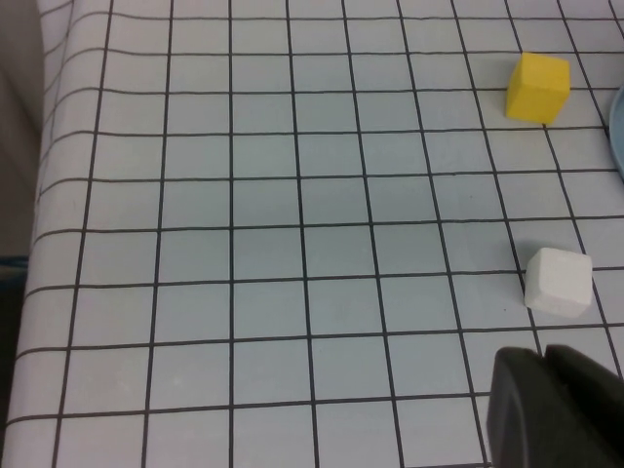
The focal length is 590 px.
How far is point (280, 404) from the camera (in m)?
0.36
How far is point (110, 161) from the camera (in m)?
0.44
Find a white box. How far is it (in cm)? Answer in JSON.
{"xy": [560, 290], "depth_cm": 38.5}
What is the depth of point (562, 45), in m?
0.54
